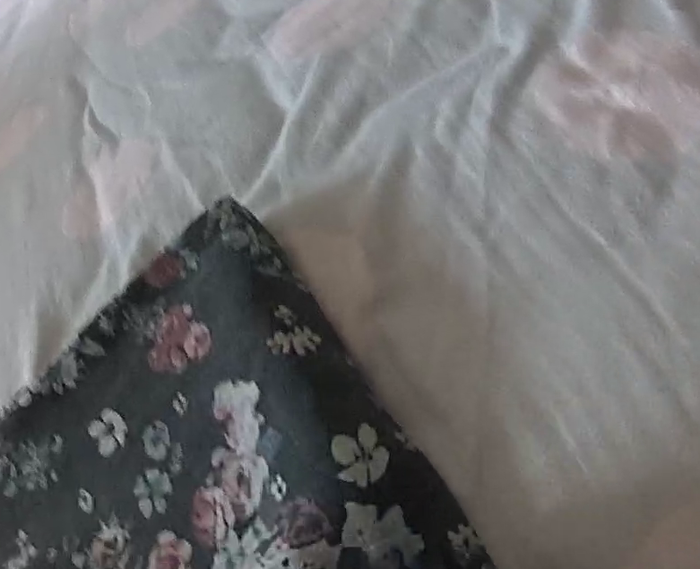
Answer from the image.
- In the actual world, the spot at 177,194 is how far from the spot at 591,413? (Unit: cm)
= 22.7
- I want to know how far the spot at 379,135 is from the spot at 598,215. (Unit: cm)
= 10.4
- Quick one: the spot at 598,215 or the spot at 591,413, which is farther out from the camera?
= spot at 598,215
